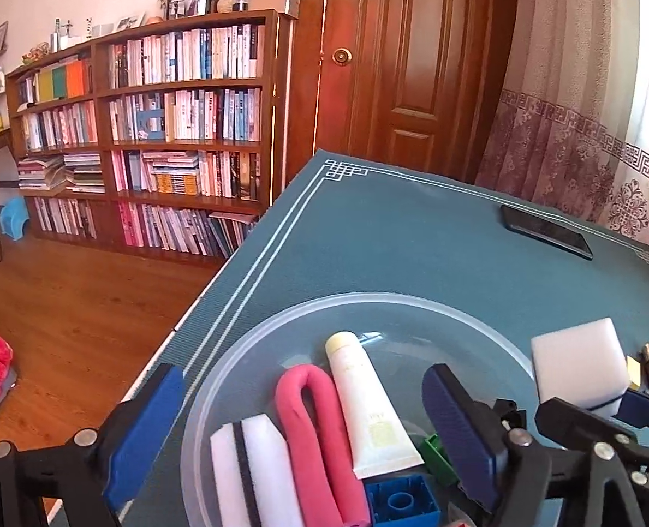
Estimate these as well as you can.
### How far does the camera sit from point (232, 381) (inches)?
~6.8 in

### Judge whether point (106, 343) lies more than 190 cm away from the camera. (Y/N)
N

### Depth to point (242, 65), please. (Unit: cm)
~103.7 cm

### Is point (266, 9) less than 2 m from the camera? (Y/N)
Y

